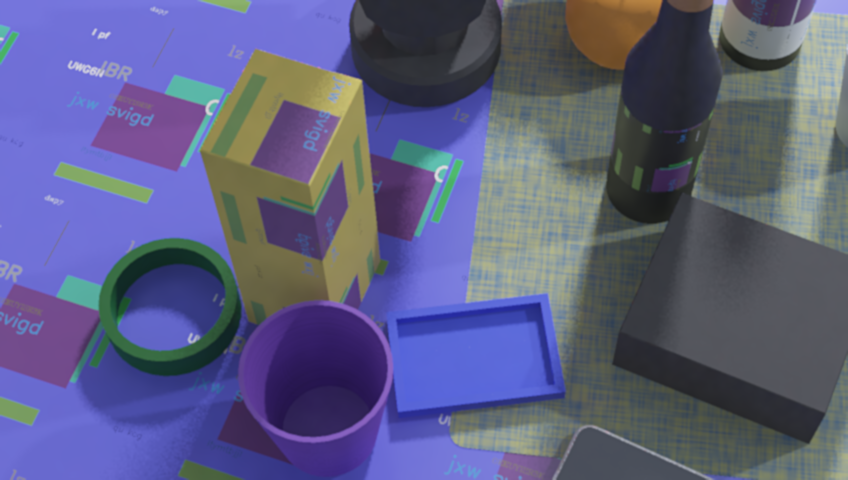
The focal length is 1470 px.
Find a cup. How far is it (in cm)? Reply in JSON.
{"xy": [318, 384], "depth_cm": 95.1}
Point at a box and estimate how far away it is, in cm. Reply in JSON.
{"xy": [741, 318], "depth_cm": 92.0}
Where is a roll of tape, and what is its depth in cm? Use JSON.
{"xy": [149, 262], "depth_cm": 99.4}
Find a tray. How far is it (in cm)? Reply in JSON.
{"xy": [474, 355], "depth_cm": 96.3}
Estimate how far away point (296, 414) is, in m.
0.945
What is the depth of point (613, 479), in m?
0.914
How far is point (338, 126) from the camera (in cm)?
80.5
